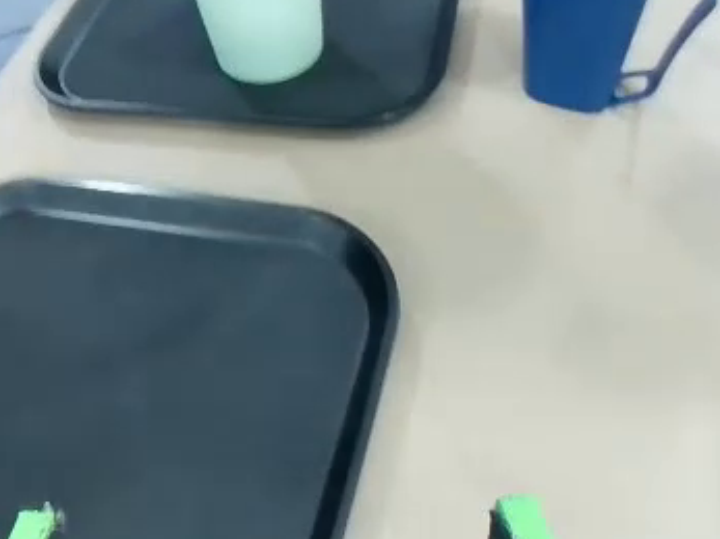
Can you tell me whether the spot at pixel (318, 52) or the spot at pixel (714, 529) is closer to the camera?
Answer:
spot at pixel (714, 529)
camera distance: the spot at pixel (231, 343) less than the spot at pixel (372, 3)? (yes/no)
Answer:
yes
Is the spot at pixel (718, 490) nearer to the camera than the spot at pixel (482, 102), or the other way round?
Answer:
spot at pixel (718, 490)
Depth reading at the spot at pixel (287, 465)? (Unit: cm) Just the number.
Answer:
30.4
